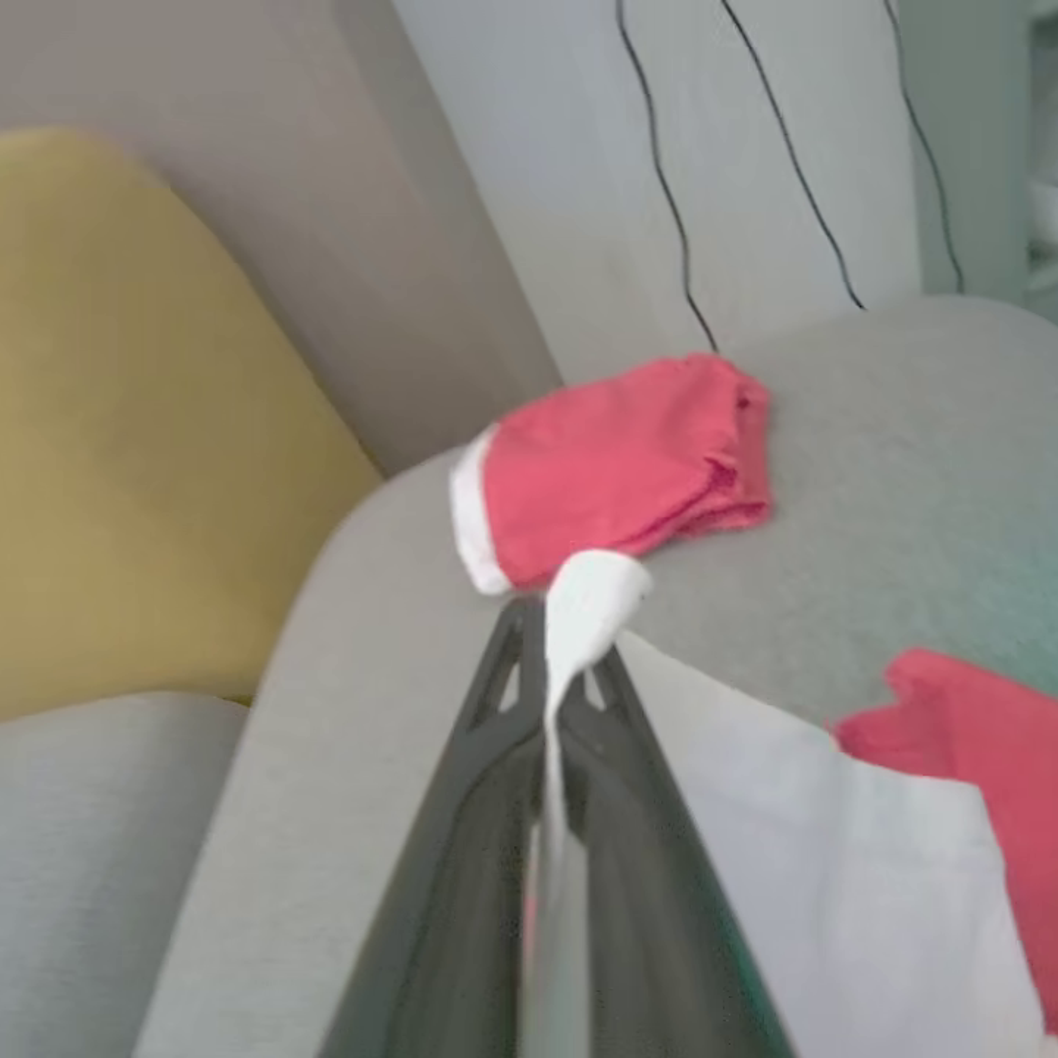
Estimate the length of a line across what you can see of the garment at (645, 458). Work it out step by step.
Physical span ~ 17.3 cm
Endpoints: (451, 515), (766, 424)
Span in pixels = sqrt((766 - 451)**2 + (515 - 424)**2) = 328 px
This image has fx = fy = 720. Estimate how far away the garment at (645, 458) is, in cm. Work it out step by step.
Depth = focal length * physical span / span in pixels = 720 * 17.3 / 328 = 38.0 cm
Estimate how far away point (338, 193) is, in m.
0.65
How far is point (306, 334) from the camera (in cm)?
72.7
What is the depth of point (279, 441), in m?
0.66
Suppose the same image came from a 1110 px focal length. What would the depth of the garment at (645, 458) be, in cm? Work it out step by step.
Depth = focal length * physical span / span in pixels = 1110 * 17.3 / 328 = 58.5 cm
